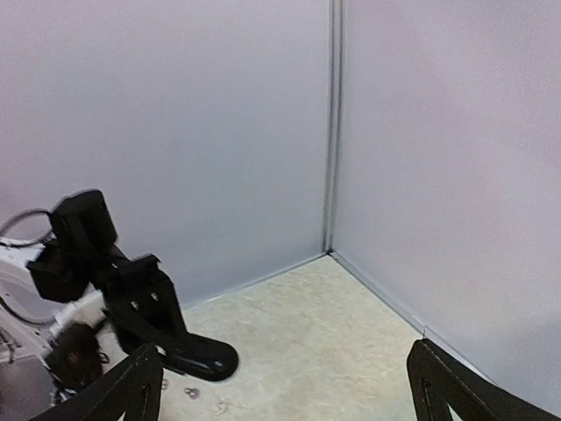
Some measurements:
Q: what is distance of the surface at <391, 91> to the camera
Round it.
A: The surface at <391, 91> sits about 59 centimetres away.
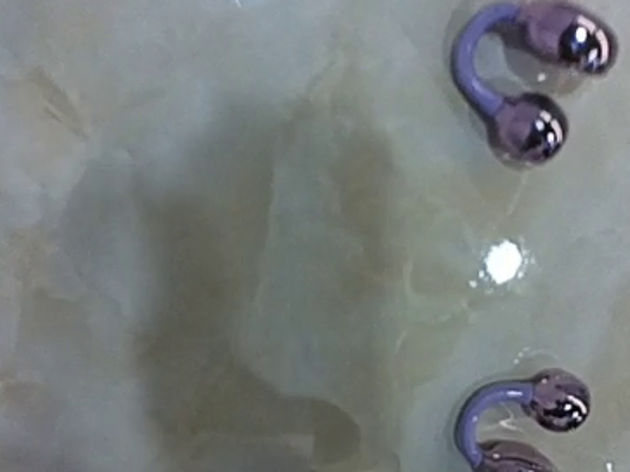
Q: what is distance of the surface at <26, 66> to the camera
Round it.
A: The surface at <26, 66> sits about 9 centimetres away.
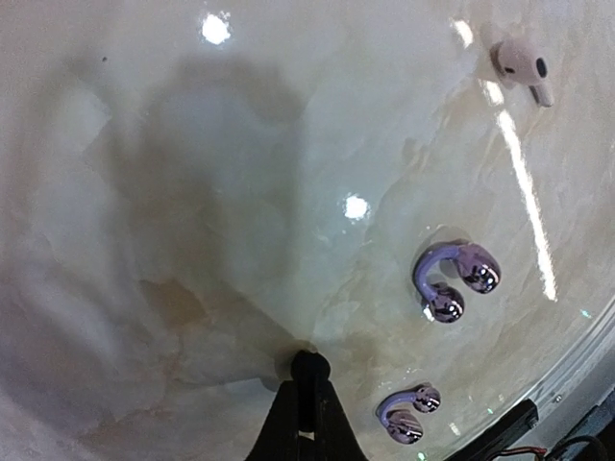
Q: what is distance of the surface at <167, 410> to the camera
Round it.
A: The surface at <167, 410> sits about 10 centimetres away.
